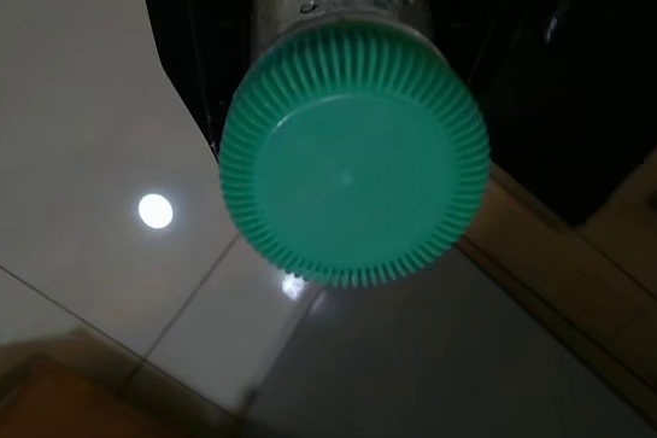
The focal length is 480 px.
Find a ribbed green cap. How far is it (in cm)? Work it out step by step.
Pixel: (356, 155)
Edges: (244, 234), (457, 78)
Apparent size = √((457 − 244)² + (234 − 78)²) = 264 px
True size ≈ 3.4 cm
Depth = focal length × true size / apparent size = 480 × 3.4 / 264 = 6.2 cm
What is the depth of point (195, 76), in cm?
7.2
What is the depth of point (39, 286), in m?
0.706
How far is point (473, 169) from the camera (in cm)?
6.1
